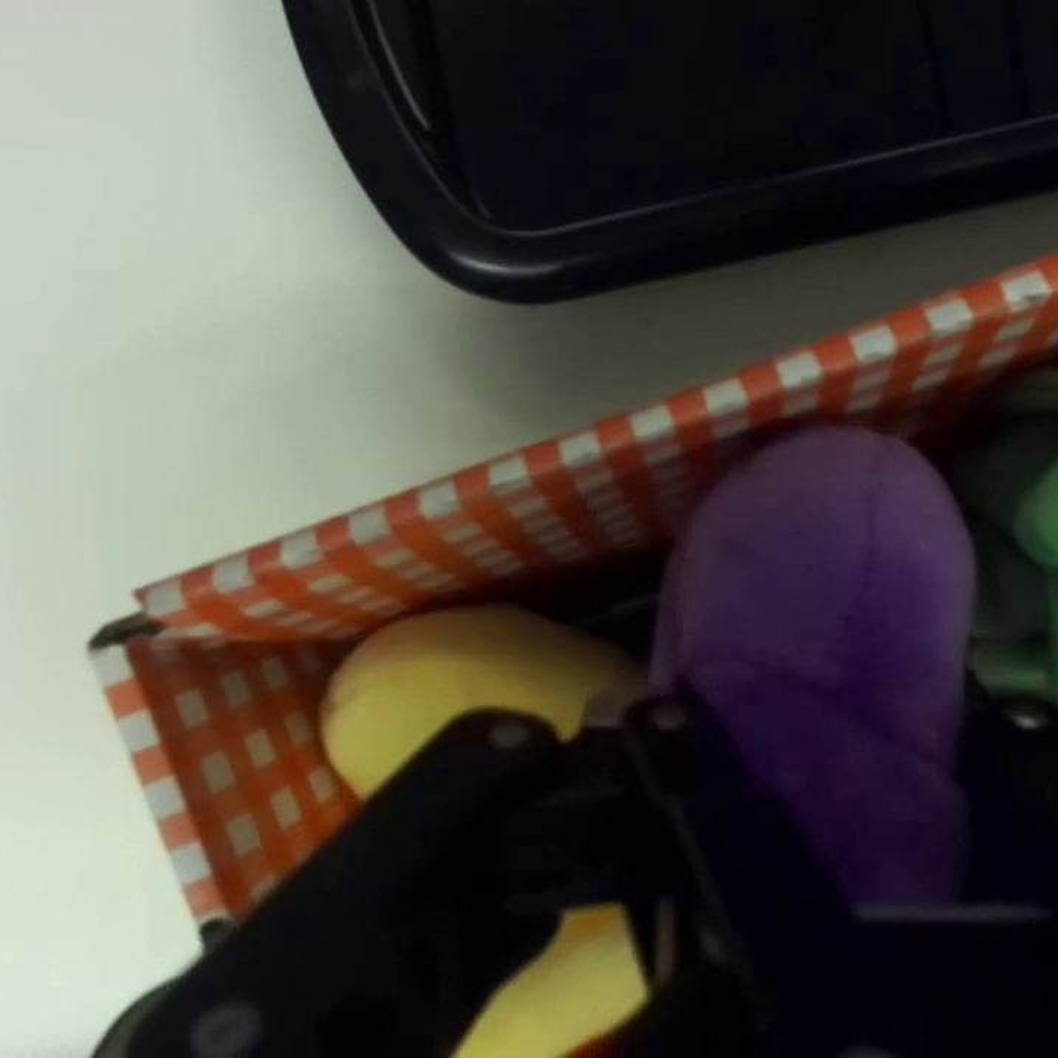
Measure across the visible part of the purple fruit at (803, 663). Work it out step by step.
Real span ≈ 4.0 cm
Edge pixels: (652, 659), (965, 668)
Apparent span = sqrt((965 - 652)^2 + (668 - 659)^2) = 313 px
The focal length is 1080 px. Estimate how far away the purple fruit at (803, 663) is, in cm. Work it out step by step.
Depth = focal length * real span / apparent span = 1080 * 4.0 / 313 = 13.8 cm
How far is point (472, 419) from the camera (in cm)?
25.0
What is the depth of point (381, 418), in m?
0.252
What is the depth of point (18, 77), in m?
0.254
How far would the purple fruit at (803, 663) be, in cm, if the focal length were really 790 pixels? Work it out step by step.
Depth = focal length * real span / apparent span = 790 * 4.0 / 313 = 10.1 cm
